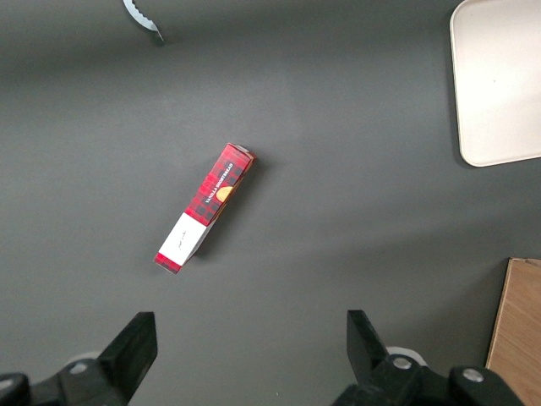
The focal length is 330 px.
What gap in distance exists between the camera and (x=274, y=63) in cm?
51.2

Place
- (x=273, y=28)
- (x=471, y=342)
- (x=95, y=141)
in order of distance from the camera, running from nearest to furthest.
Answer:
1. (x=273, y=28)
2. (x=95, y=141)
3. (x=471, y=342)

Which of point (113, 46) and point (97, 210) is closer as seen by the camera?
point (113, 46)

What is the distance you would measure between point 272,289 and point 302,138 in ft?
0.865

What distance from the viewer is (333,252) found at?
1.840ft

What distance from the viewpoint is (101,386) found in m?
0.090

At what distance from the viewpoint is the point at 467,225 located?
0.549 metres

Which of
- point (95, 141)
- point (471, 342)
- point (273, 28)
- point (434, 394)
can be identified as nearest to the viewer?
point (434, 394)

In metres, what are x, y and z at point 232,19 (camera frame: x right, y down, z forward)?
(-0.063, -0.288, 0.501)

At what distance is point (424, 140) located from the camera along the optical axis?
0.527m

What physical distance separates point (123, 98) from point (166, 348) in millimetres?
450

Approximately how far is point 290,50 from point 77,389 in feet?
1.698

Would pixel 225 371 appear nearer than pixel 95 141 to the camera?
No

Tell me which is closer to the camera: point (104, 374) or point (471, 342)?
point (104, 374)

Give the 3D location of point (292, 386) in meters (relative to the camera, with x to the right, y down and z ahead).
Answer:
(0.037, 0.333, 0.608)

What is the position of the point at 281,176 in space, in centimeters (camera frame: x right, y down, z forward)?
(1.3, -5.1, 54.0)

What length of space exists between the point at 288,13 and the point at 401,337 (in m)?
0.587

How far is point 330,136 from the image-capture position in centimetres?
52.9

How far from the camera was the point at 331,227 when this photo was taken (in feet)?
1.815

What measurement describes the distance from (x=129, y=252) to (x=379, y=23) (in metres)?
0.551

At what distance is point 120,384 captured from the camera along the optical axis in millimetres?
110

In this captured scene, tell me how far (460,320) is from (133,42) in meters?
0.720

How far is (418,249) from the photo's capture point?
557 millimetres
